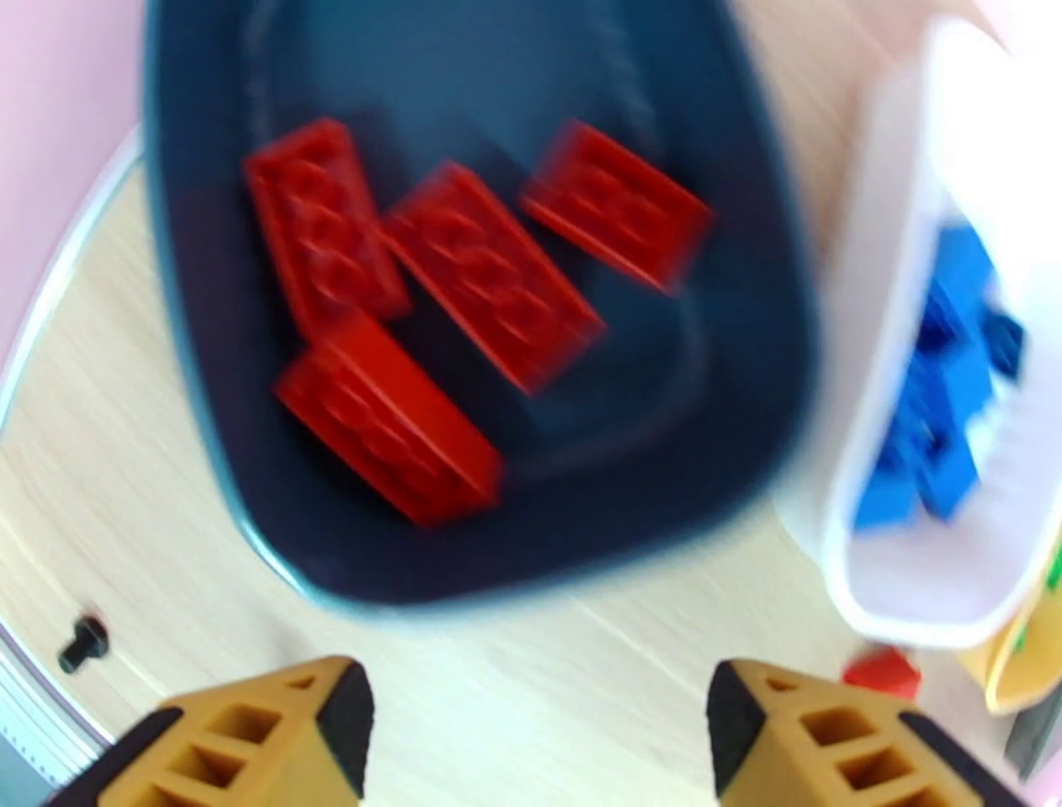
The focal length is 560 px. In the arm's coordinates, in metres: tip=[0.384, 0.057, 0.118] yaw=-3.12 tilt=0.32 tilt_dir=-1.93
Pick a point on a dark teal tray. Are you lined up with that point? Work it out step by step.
Dark teal tray: at (744, 438)
Going straight down, the gripper lands at: (518, 565)
Error right in the image ≈ 0.068 m
Error up in the image ≈ 0.030 m
Image right, in the arm's axes = (cos(yaw), sin(yaw)) = (cos(-3.12), sin(-3.12)) = (-1.000, -0.022)
Image up, in the arm's axes = (-sin(yaw), cos(yaw)) = (0.022, -1.000)
Move = error right * image right + error up * image up = 0.068 * (-1.000, -0.022) + 0.030 * (0.022, -1.000) = (-0.067, -0.031) m
New position = tip + move = (0.384, 0.057) + (-0.067, -0.031) = (0.317, 0.026) m
Distance to move = sqrt((-0.067)^2 + (-0.031)^2) = 0.074 m
Lined up (within 0.02 m)? 0.074 >= 0.02, so no
